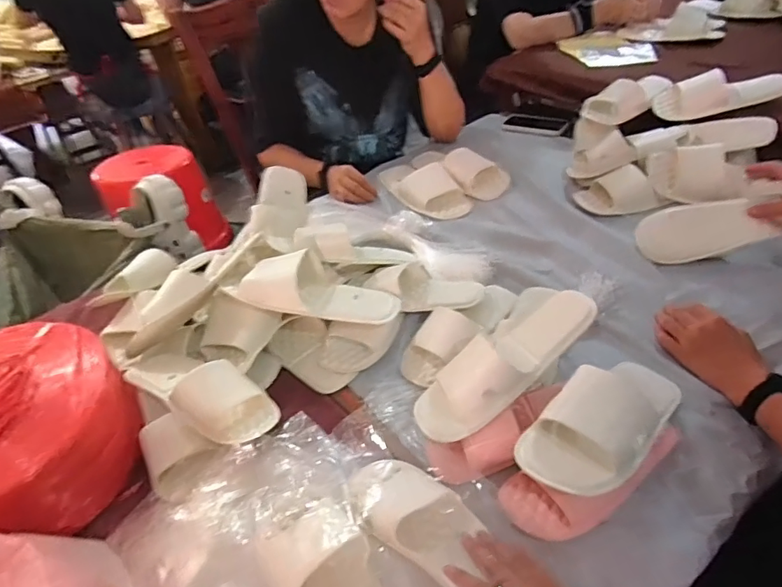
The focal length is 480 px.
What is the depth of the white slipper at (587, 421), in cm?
54.0
